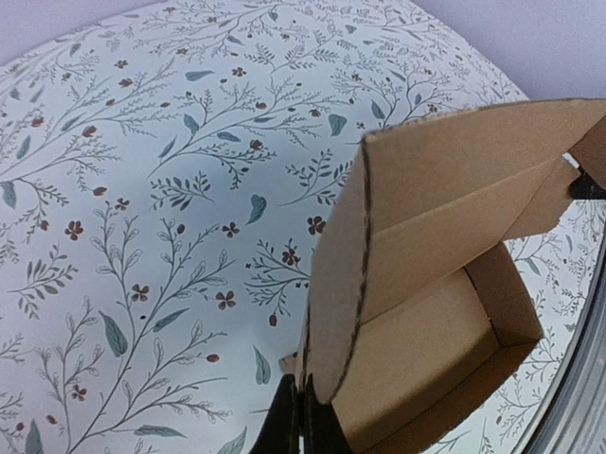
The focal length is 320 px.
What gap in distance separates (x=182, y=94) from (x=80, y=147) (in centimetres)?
11.5

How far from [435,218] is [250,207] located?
17.3 cm

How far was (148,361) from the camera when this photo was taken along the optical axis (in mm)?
186

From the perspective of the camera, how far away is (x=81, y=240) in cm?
21.2

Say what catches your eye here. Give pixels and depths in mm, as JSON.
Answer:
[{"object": "tray", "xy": [425, 369], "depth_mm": 210}]

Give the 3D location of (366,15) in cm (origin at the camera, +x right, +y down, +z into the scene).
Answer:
(11.4, -35.6, 46.9)

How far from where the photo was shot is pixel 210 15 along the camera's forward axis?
380 millimetres

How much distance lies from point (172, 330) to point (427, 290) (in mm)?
188

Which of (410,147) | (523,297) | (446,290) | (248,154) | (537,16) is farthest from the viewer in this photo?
(537,16)

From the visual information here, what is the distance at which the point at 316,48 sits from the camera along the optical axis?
1.250 ft

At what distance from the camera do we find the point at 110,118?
0.268 m

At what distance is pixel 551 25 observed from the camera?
0.404 m

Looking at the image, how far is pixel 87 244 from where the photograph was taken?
0.212 metres

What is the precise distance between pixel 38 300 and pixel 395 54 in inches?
20.21

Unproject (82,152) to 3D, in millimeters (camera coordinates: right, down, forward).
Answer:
(-199, -64, 245)

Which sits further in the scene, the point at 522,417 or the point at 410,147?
the point at 522,417

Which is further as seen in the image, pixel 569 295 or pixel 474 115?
pixel 569 295

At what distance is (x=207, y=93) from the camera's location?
30.5cm
